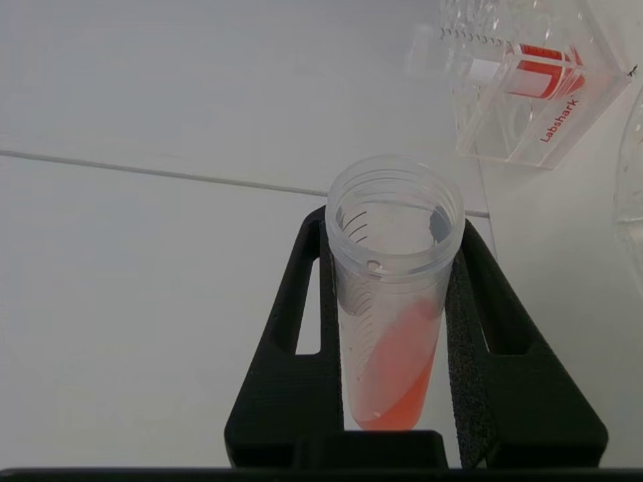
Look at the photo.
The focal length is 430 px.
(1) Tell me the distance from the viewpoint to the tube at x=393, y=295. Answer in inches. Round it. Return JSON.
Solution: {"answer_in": 4}
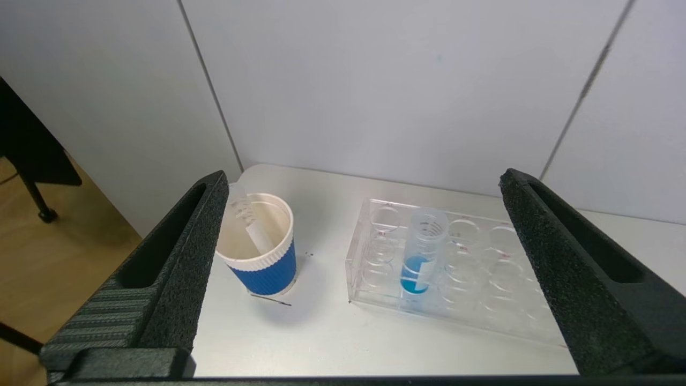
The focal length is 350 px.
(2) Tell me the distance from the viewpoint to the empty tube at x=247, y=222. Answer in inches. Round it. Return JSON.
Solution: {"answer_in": 14}
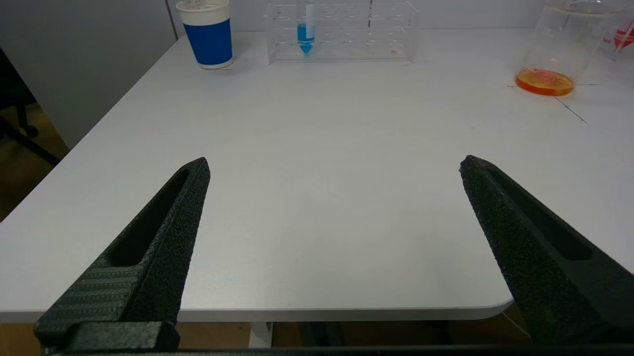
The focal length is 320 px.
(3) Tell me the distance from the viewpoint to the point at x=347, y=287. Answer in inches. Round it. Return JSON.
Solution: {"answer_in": 9}
